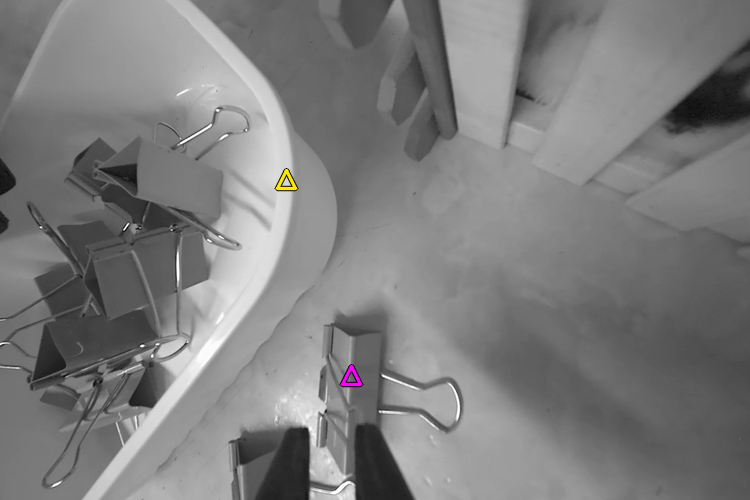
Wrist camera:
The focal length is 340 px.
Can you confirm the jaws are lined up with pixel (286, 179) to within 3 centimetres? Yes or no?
no
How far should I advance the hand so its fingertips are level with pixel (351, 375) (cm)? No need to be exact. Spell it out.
four centimetres
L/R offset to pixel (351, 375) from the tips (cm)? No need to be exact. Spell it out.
one centimetre right
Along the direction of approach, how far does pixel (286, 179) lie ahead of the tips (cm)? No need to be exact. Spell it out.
four centimetres
